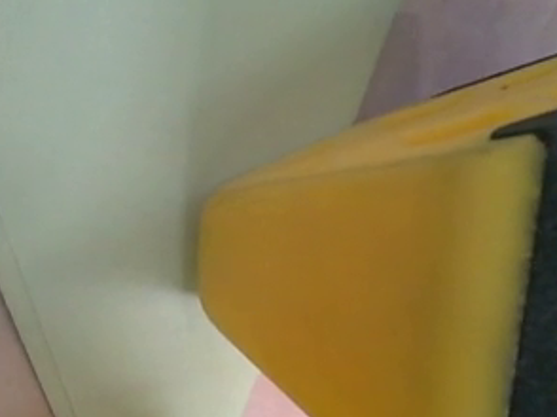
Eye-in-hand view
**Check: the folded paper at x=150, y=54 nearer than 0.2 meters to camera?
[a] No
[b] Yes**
b

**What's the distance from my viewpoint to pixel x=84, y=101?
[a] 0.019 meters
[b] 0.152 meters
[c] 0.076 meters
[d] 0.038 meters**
c

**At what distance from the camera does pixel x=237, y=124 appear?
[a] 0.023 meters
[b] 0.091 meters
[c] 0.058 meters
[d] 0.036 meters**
b

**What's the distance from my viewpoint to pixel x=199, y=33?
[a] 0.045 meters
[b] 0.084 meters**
b

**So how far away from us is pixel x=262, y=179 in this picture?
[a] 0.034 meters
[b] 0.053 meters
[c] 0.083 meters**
c

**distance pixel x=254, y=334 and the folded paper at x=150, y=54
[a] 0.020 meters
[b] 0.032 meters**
b

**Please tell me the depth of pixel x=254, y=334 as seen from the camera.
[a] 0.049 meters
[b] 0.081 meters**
b

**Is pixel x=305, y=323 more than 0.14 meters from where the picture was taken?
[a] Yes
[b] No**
b

